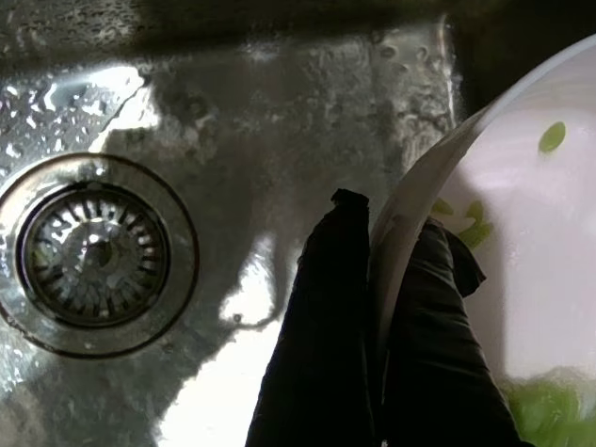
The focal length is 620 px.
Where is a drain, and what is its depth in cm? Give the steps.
Position in the image: (88, 238)
Edges: (89, 154), (89, 356)
Size in pixels = 356 - 154 = 202 px
True size ≈ 11.6 cm
Depth = focal length · true size / size in pixels = 620 · 11.6 / 202 = 35.6 cm
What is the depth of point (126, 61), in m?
0.34
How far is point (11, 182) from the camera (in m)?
0.34
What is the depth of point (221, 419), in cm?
38.1
